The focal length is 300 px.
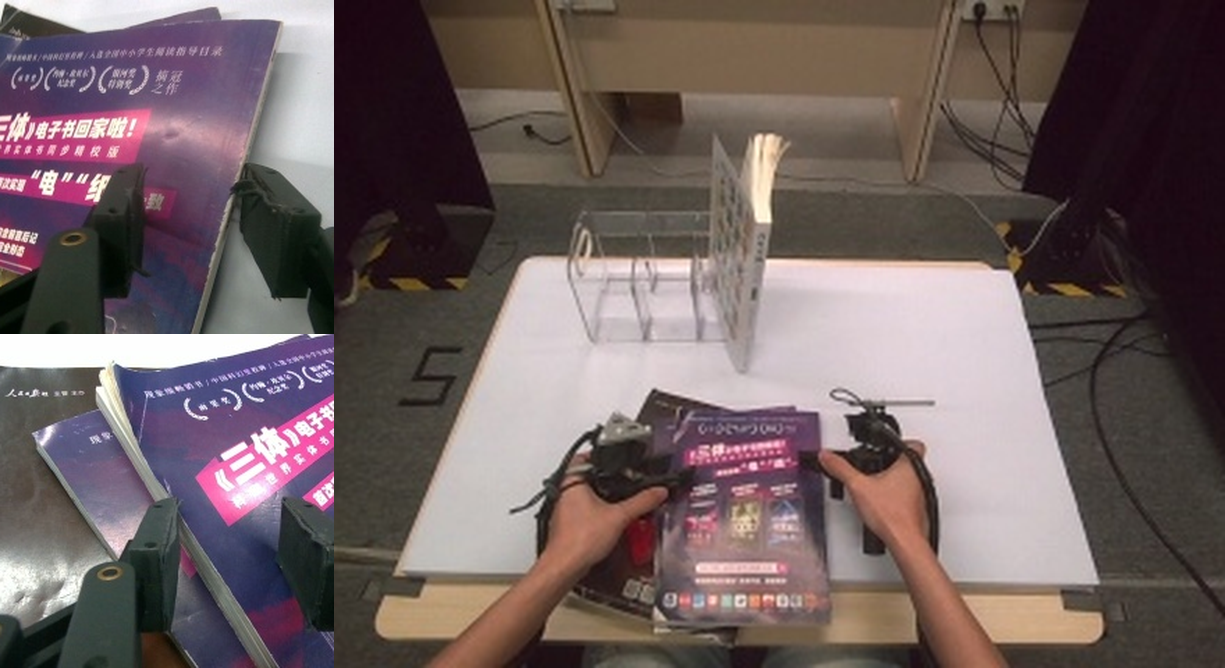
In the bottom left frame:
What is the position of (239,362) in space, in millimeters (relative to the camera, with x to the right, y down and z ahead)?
(39, -73, 156)

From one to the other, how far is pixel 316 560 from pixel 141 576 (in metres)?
0.041

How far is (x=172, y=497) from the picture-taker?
106mm

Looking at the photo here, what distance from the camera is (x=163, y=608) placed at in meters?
0.073

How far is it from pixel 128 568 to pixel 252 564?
5.0cm

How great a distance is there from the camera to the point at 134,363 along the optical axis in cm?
17.6

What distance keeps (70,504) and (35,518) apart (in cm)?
1.3

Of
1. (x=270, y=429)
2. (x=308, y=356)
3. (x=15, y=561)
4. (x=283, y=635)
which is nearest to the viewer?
(x=283, y=635)

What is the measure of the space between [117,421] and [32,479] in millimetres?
41

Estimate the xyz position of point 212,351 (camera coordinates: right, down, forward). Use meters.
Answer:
(0.029, -0.096, 0.191)

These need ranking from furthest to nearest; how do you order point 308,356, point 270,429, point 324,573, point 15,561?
point 308,356, point 270,429, point 15,561, point 324,573

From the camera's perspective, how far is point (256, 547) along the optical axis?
0.105m

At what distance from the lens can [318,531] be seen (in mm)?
71

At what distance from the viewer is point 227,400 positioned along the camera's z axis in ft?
0.461

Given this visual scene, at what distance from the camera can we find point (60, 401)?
0.492ft

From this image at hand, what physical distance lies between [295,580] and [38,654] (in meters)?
0.064

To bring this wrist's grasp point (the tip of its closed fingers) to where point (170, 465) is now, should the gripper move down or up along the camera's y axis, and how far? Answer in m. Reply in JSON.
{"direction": "up", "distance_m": 0.021}

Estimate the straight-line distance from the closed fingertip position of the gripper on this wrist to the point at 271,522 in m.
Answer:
0.016

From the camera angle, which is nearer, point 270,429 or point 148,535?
point 148,535

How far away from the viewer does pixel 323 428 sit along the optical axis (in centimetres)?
14.1

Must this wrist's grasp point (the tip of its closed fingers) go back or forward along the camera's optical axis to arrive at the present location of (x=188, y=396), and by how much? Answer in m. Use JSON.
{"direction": "forward", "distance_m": 0.026}

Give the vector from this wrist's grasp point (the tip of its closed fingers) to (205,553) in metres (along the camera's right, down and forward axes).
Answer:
(-0.011, 0.010, -0.010)

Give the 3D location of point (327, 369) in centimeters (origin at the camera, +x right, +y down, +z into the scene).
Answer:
(9.3, -7.7, 16.4)

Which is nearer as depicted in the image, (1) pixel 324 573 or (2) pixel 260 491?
(1) pixel 324 573

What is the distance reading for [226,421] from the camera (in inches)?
5.26

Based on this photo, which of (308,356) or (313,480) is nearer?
(313,480)
